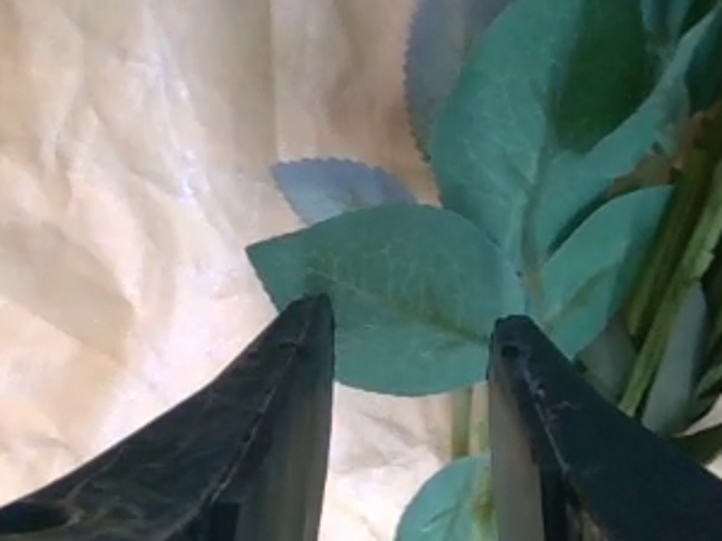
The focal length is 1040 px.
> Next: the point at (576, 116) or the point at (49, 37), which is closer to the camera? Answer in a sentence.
The point at (576, 116) is closer to the camera.
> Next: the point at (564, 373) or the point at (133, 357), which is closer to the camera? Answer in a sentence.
The point at (564, 373) is closer to the camera.
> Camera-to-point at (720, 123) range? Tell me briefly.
Somewhere near 15.3 centimetres.
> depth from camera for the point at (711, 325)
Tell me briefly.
Estimated at 17.0 centimetres.
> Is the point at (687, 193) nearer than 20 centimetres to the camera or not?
yes
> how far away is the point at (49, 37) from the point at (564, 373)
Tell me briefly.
Approximately 11.2 centimetres.
